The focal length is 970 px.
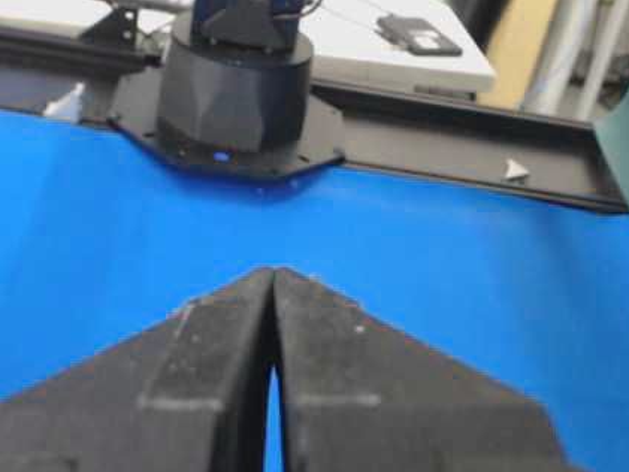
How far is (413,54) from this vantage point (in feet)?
3.763

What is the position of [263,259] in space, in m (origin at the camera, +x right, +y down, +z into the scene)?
(-0.035, 0.016, 0.677)

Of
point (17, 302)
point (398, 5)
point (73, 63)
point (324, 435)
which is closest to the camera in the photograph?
point (324, 435)

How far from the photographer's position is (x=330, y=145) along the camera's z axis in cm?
79.7

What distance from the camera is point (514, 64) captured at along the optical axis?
2.229 metres

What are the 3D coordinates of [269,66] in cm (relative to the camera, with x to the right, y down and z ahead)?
(-3.4, -12.9, 74.2)

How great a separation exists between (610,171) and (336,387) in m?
0.845

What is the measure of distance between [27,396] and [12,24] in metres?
0.935

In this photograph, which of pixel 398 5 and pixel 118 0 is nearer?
pixel 118 0

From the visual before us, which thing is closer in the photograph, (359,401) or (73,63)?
(359,401)

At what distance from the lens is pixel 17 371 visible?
531 millimetres

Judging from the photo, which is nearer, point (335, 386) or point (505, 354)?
point (335, 386)

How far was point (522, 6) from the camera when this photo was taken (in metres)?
2.161

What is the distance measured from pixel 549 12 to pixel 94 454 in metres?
2.222

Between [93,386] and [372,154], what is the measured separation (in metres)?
0.732

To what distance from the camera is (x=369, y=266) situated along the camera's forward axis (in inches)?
27.33

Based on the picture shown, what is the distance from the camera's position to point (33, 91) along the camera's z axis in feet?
2.681

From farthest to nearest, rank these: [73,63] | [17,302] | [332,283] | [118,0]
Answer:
[118,0], [73,63], [332,283], [17,302]

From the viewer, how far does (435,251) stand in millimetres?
726

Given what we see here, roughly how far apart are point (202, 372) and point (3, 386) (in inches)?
17.75

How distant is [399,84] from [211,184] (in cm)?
43.8

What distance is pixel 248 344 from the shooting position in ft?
0.385

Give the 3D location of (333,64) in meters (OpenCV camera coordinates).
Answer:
(0.022, -0.191, 1.090)
